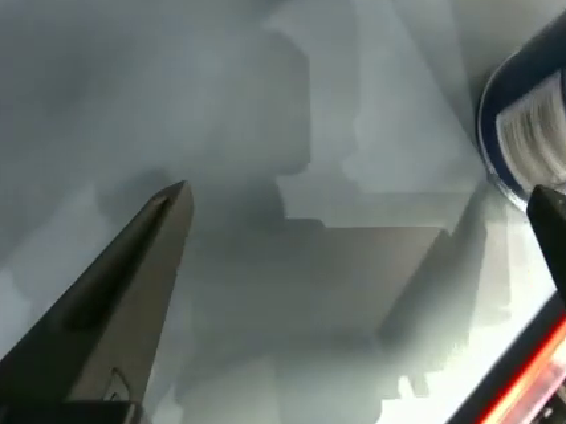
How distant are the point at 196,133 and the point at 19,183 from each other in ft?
0.198

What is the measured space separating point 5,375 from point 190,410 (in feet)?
0.242

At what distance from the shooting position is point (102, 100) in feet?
0.506

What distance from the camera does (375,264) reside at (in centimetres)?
13.9

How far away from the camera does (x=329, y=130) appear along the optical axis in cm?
14.7

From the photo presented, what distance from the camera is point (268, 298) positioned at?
0.140 metres

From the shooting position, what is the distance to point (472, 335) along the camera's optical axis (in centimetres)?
13.6

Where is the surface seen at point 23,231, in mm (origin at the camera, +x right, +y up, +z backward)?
(-84, -6, -150)

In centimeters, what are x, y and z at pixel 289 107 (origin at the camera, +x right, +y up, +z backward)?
(0.3, 3.5, -14.9)

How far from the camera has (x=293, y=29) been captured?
0.499 ft

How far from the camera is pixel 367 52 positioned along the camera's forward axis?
0.149 meters

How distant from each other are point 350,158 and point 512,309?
0.075 metres

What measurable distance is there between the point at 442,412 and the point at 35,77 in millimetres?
176

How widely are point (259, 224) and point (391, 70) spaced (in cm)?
7.0

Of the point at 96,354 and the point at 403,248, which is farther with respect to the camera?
the point at 403,248

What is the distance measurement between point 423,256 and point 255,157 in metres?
0.065

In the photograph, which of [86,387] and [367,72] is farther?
[367,72]

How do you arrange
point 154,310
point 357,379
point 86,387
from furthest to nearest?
point 357,379 → point 154,310 → point 86,387

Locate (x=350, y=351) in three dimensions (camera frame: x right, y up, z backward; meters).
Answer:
(0.022, -0.044, -0.135)

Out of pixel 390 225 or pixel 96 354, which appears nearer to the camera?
pixel 96 354

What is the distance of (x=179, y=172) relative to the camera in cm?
14.9

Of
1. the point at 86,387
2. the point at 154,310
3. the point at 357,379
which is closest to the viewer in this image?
the point at 86,387

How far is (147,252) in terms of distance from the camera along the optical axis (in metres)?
0.104
